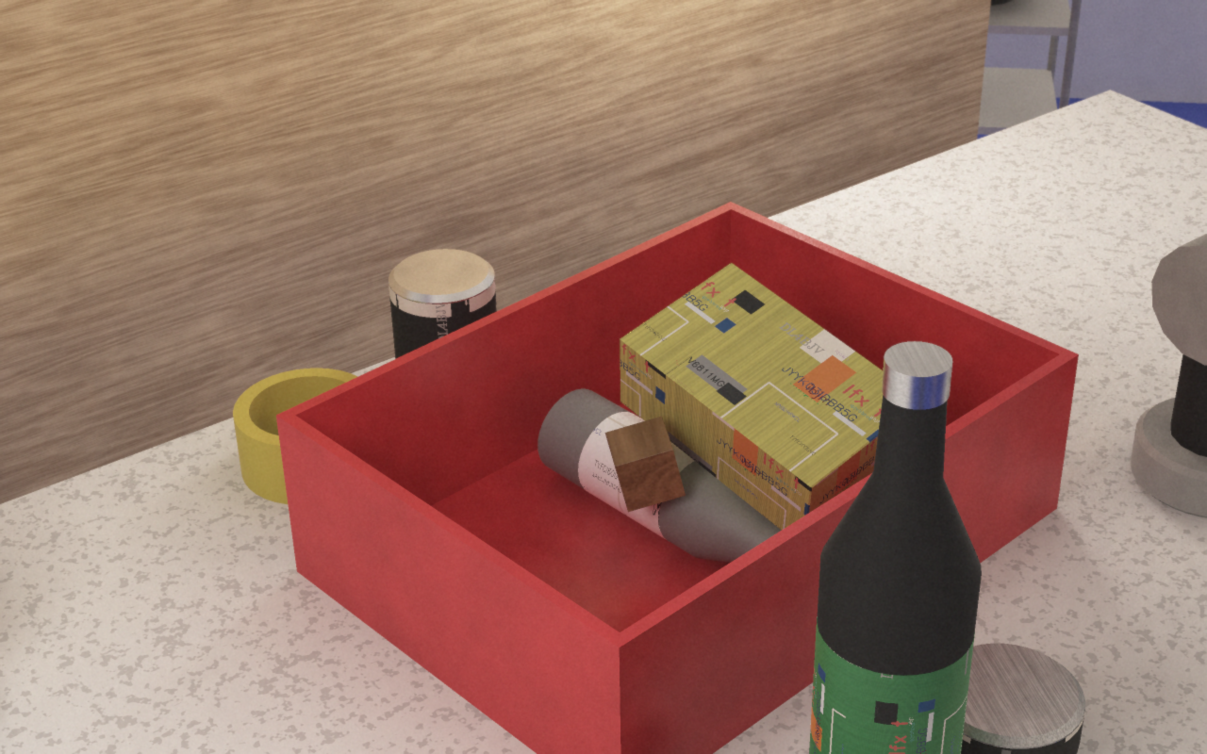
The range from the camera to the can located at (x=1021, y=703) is 1.017 m.
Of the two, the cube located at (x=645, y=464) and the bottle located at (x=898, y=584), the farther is the cube.
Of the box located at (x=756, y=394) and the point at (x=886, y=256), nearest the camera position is the box located at (x=756, y=394).
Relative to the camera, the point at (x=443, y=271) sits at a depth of 1.287 m.
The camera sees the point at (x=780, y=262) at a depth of 1.322 m.
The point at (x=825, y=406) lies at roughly 1.116 m from the camera.
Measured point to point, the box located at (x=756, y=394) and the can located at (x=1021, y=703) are 0.242 m apart.
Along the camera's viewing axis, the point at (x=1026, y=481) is 1.179 m out.
